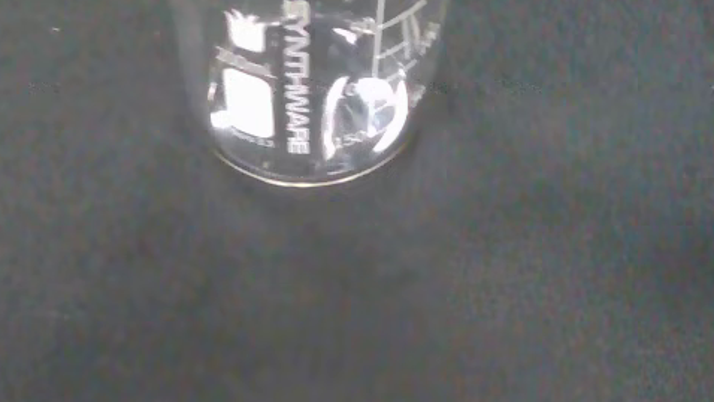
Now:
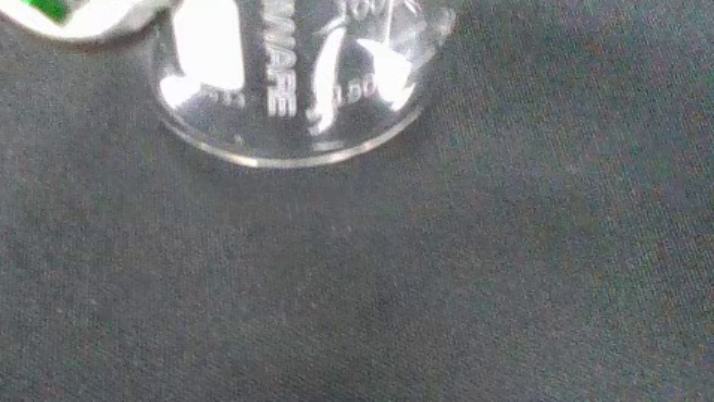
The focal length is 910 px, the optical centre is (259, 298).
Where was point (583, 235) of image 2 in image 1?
[533, 224]
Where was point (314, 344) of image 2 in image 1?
[350, 306]
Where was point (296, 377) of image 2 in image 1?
[339, 328]
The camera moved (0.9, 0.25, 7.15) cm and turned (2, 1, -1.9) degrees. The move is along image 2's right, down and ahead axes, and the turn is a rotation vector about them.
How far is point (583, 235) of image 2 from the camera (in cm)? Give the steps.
Same point in image 1: (533, 224)
Lens distortion: small
Corrected for the turn = (533, 224) rotated by (-2, -1, 1.9) degrees = (517, 265)
Shift in x = 517 - 583 = -66 px
Pixels from centre = 517 - 259 = 258 px
Depth = (focal length * move right - pixels from centre * move ahead) / shift = (910 * 0.9 - 258 * 7.15) / (-66) = (819 - 1844.7) / (-66) = -1025.7 / (-66) = 15.5 cm
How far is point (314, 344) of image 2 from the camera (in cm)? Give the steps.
Same point in image 1: (350, 306)
Lens distortion: small
Corrected for the turn = (350, 306) rotated by (-2, -1, 1.9) degrees = (333, 340)
Shift in x = 333 - 314 = 19 px
Pixels from centre = 333 - 259 = 74 px
Depth = (focal length * move right - pixels from centre * move ahead) / shift = (910 * 0.9 - 74 * 7.15) / 19 = (819 - 529.1) / 19 = 289.9 / 19 = 15.3 cm
